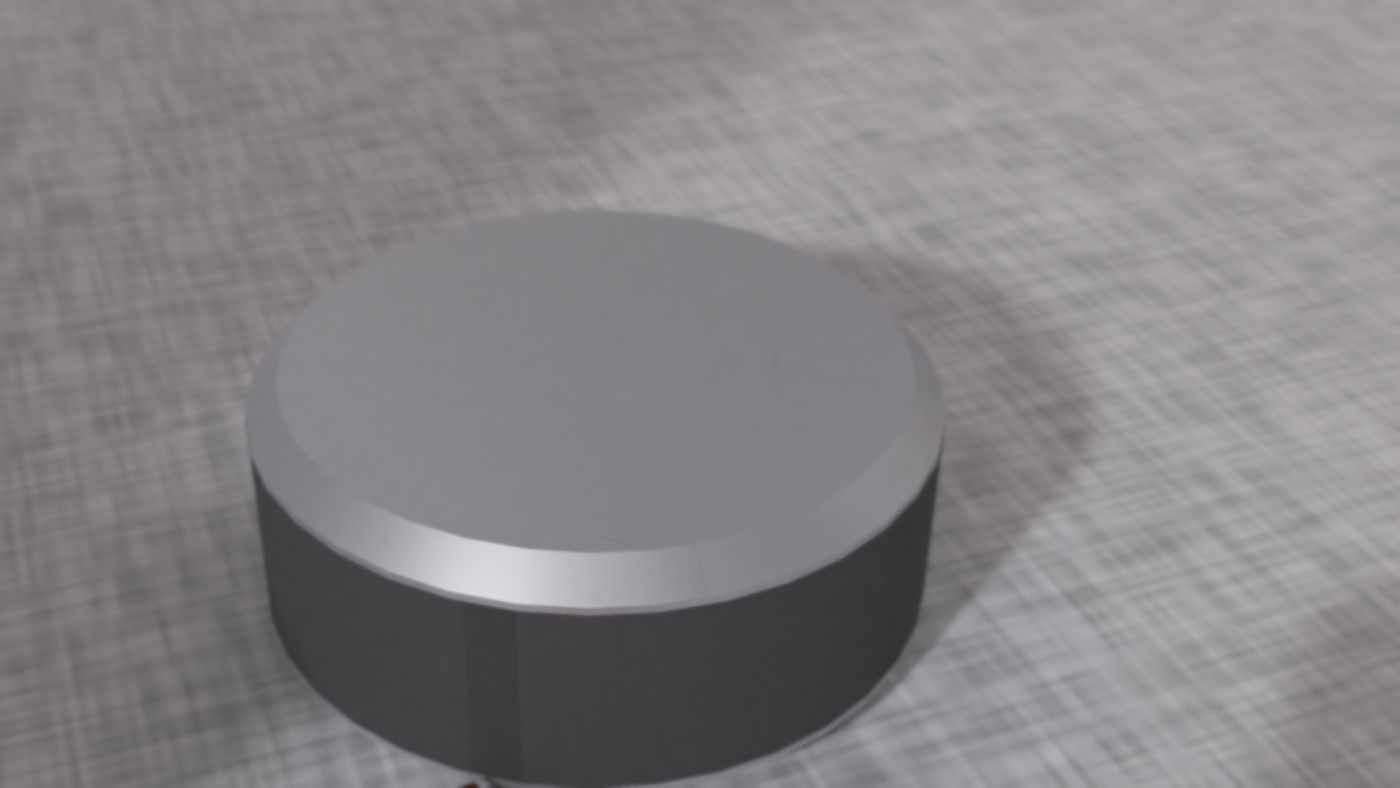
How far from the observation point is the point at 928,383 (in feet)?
0.716

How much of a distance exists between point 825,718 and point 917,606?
0.071 feet

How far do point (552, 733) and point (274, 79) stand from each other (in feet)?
0.706

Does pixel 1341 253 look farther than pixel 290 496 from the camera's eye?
Yes

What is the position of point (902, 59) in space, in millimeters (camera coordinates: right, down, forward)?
(44, -73, 388)

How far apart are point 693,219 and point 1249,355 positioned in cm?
10.1

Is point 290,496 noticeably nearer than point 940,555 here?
Yes

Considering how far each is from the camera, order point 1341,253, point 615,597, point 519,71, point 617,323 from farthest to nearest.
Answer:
point 519,71, point 1341,253, point 617,323, point 615,597

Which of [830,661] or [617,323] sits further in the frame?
[617,323]

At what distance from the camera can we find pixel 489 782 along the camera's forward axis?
200mm

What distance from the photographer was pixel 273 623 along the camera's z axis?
0.720 ft

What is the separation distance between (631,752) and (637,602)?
2.1 cm

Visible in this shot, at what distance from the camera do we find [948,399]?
10.85 inches

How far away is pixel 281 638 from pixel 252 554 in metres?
0.026

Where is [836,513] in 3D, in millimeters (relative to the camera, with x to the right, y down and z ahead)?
(15, 13, 194)

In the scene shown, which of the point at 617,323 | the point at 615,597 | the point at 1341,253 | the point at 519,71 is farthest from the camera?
the point at 519,71

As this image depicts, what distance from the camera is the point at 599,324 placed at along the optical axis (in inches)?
8.81

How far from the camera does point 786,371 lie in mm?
216

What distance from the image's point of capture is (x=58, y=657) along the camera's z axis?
221mm

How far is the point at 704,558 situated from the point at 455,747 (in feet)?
0.122

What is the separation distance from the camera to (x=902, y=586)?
0.210 metres

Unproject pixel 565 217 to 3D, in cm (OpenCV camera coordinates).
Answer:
(-1.9, -2.4, 24.7)

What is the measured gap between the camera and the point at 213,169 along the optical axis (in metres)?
0.334
